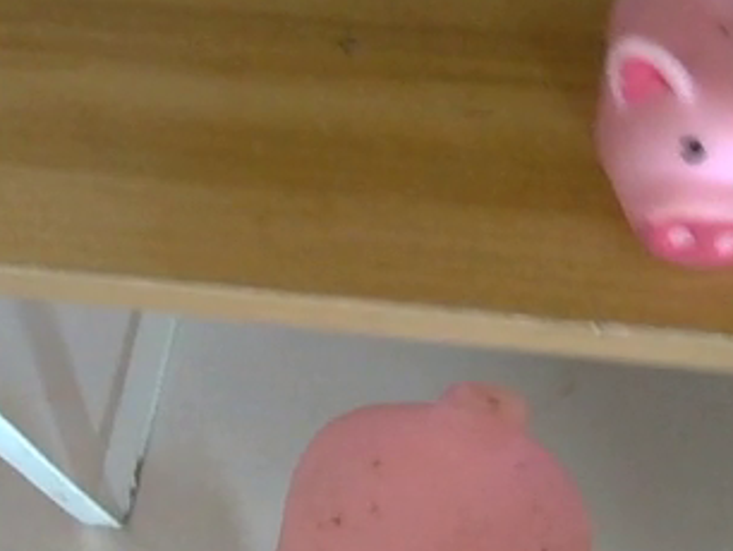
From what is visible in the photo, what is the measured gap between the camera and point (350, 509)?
0.251 feet

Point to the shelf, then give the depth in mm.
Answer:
(341, 137), 151 mm

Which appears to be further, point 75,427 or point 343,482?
point 75,427

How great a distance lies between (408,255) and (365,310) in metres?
0.010

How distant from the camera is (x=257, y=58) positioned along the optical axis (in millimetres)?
159

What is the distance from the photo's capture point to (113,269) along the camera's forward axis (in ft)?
0.467

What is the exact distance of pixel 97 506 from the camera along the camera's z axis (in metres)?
0.262

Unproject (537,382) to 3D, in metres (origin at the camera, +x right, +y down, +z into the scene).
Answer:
(0.055, 0.034, 0.299)

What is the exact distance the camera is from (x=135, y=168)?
0.494ft

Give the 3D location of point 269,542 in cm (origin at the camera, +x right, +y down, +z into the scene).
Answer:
(-2.9, 8.0, 28.2)

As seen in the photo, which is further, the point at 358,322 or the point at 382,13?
the point at 382,13

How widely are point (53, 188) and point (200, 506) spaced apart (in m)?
0.162

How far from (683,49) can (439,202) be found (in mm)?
41

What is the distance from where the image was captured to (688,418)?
291 mm

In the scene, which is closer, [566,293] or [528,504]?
[528,504]

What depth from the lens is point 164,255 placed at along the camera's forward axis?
0.143m

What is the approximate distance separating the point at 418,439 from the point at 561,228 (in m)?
0.068

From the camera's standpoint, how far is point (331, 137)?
0.495 ft
